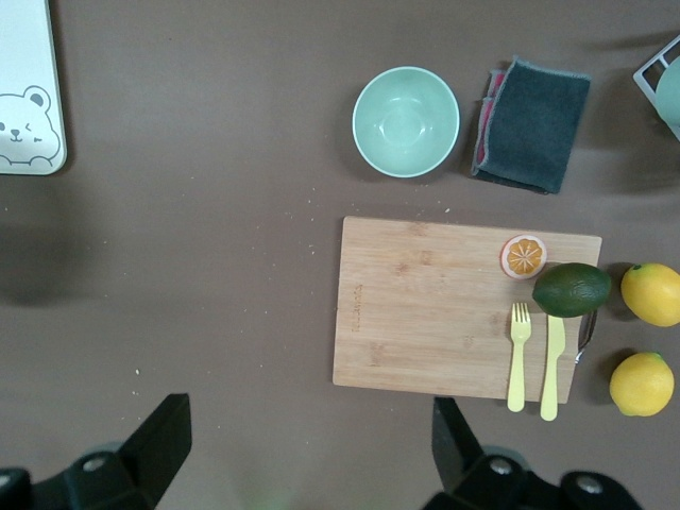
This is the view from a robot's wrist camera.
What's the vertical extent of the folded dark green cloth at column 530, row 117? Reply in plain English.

It stands 4.3 cm high.

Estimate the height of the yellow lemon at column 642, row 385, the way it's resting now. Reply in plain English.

It's 5.9 cm tall.

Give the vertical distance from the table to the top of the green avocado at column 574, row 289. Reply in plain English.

Its top is 7.6 cm up.

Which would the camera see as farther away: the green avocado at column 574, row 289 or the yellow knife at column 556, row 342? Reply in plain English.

Farther: the yellow knife

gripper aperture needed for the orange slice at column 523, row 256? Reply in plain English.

Around 5.8 cm across.

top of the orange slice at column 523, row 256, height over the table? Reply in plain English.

Its top is 1.9 cm up.

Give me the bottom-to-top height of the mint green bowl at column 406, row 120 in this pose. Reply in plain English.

Its top is 4.8 cm up.

